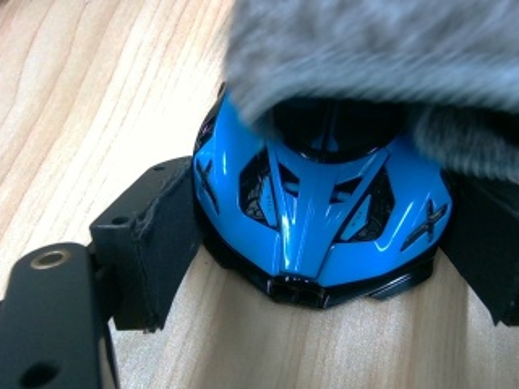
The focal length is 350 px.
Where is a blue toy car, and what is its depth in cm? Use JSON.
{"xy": [323, 200], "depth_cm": 8.4}
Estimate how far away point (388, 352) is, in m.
0.091
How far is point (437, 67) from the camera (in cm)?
6.1
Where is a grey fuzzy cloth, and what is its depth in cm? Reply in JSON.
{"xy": [498, 62], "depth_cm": 6.5}
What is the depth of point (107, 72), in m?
0.135
